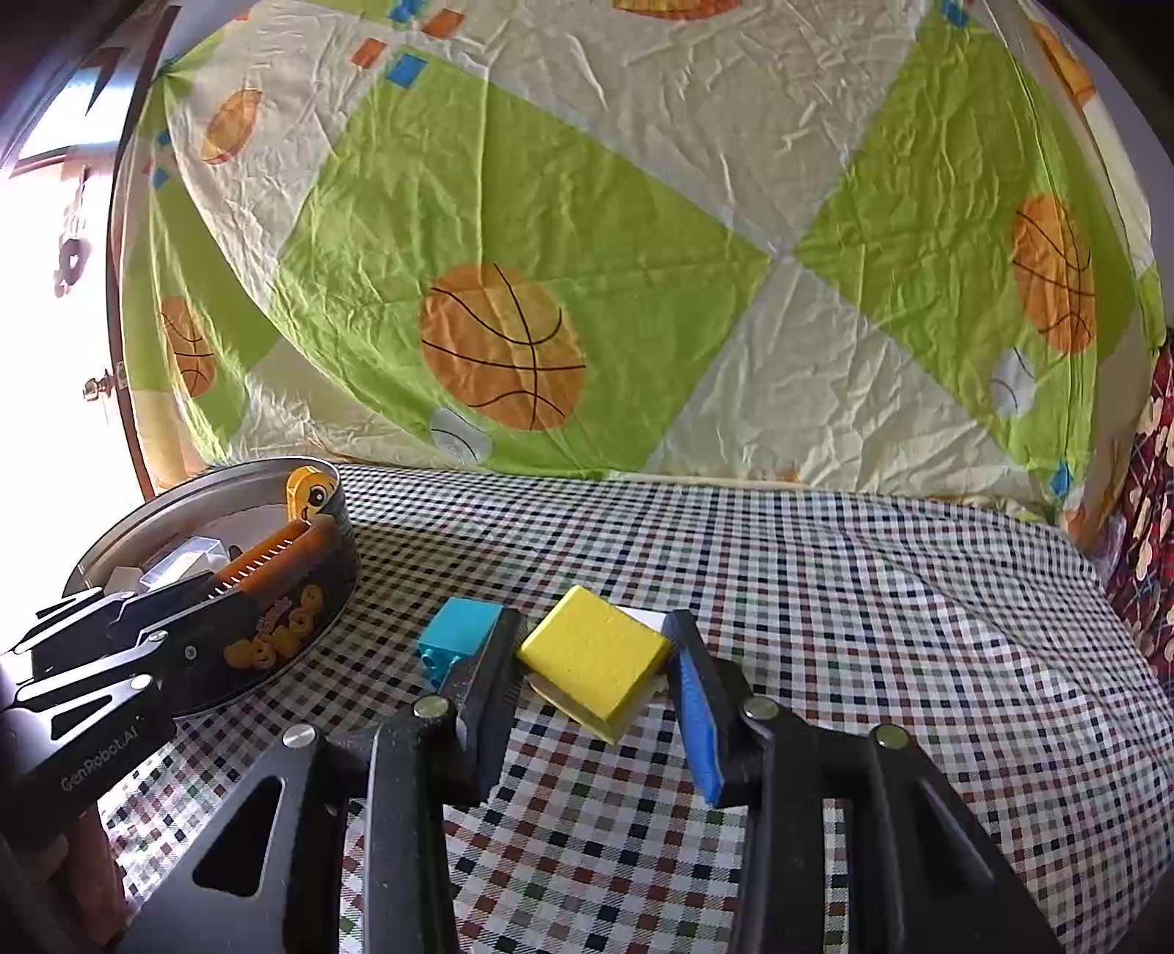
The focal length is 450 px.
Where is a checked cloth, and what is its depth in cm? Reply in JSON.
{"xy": [955, 624], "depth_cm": 21.4}
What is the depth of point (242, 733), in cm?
15.8
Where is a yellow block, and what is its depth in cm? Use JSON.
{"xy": [593, 660], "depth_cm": 9.7}
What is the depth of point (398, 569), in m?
0.304
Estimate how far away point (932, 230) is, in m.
0.241
